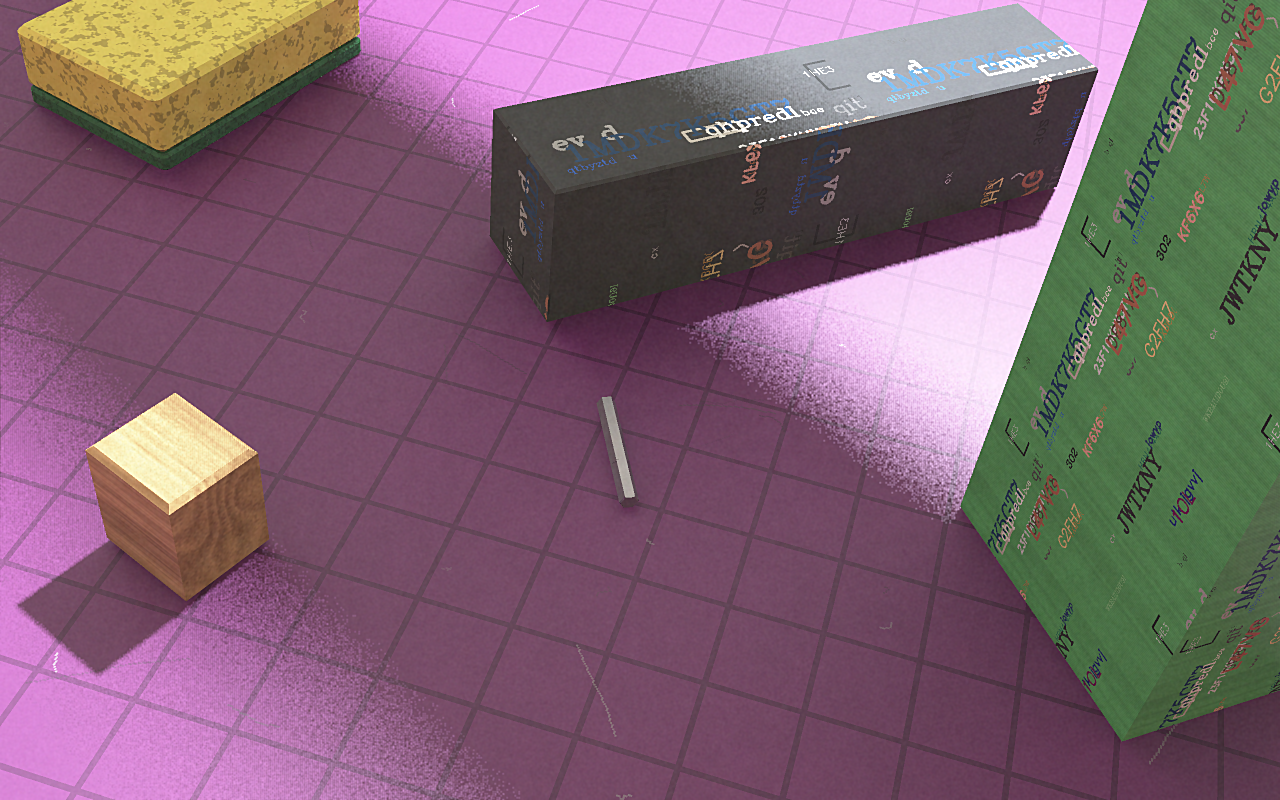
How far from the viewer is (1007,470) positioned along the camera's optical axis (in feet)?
1.155

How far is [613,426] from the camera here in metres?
0.380

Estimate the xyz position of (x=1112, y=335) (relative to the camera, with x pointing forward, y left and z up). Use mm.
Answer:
(305, -97, 13)

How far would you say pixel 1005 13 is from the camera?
467 millimetres

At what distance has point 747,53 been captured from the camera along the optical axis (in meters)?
0.522

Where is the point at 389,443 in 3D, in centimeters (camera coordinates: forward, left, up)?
(37.4, 6.3, -1.1)

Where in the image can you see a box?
(778, 155)

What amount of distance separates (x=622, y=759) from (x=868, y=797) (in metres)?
0.053

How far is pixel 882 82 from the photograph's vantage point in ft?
1.415

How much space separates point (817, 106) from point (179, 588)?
0.217 m

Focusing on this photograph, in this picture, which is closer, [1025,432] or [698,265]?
[1025,432]

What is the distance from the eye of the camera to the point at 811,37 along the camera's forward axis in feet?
1.751

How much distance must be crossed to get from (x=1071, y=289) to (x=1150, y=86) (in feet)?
0.165

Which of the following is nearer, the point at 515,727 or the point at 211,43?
the point at 515,727

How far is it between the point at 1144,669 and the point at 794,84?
0.640 feet

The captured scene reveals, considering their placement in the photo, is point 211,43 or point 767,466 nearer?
point 767,466

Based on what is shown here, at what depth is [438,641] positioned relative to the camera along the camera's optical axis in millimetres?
333

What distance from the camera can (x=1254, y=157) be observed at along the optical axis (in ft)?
0.847
